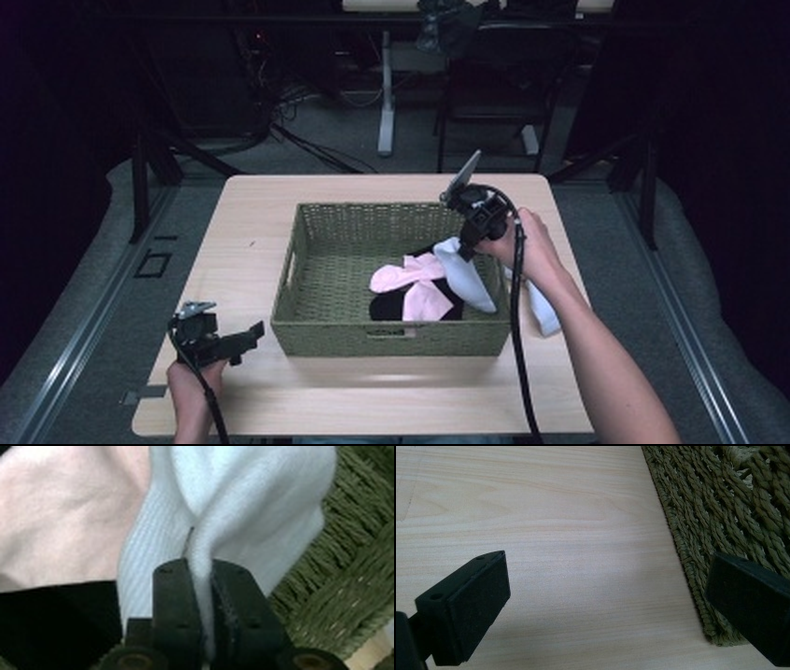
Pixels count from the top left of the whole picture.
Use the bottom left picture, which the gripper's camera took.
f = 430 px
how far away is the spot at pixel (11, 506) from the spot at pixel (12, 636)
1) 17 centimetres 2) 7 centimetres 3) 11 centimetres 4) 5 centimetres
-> 2
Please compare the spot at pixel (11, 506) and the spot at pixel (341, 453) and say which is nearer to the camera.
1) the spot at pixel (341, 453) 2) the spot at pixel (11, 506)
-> 2
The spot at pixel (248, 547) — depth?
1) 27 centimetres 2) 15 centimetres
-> 2
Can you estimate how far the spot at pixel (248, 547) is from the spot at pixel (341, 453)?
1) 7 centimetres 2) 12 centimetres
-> 2
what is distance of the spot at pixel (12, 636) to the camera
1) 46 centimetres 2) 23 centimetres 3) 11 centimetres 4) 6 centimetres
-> 2
